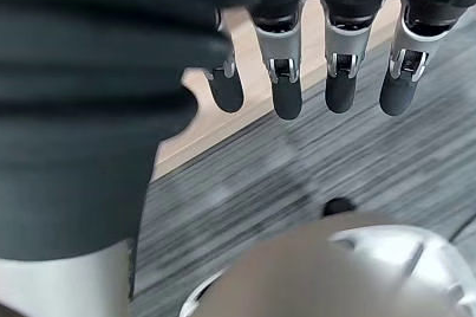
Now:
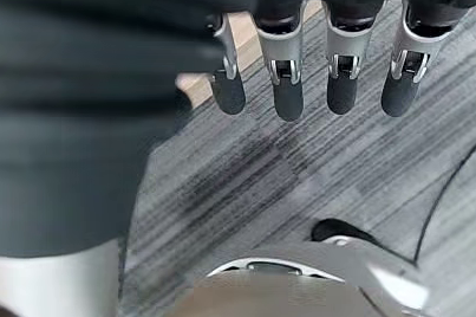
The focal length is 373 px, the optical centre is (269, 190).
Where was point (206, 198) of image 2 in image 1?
[238, 223]
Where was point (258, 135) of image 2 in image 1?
[298, 166]
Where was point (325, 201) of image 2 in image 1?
hidden
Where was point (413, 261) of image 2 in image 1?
hidden
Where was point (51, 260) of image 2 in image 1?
on the gripper
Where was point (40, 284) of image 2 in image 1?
on the gripper
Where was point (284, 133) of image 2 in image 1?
[324, 167]
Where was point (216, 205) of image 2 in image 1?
[248, 231]
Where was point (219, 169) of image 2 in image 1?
[254, 196]
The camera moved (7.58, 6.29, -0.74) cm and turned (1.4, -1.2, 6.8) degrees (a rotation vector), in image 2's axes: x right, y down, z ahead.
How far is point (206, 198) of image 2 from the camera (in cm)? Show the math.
Match in image 1: (238, 223)
Lens distortion: small
With the camera's turn undone = (238, 223) rotated by (-1.4, 1.2, -6.8) degrees = (250, 235)
Parallax in x = 250 − 206 = 44 px
Pixels from centre = 250 − 269 = -19 px
Depth = (focal length × move right − pixels from centre × move ahead) ÷ parallax = (373 × 7.58 − (-19) × (-0.74)) ÷ 44 = (2827.34 − 14.06) ÷ 44 = 2813.28 ÷ 44 = 63.9 cm
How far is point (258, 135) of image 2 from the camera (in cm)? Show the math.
Match in image 1: (298, 166)
Lens distortion: small
With the camera's turn undone = (298, 166) rotated by (-1.4, 1.2, -6.8) degrees = (303, 171)
Parallax in x = 303 − 258 = 45 px
Pixels from centre = 303 − 269 = 34 px
Depth = (focal length × move right − pixels from centre × move ahead) ÷ parallax = (373 × 7.58 − 34 × (-0.74)) ÷ 45 = (2827.34 − (-25.16)) ÷ 45 = 2852.5 ÷ 45 = 63.4 cm
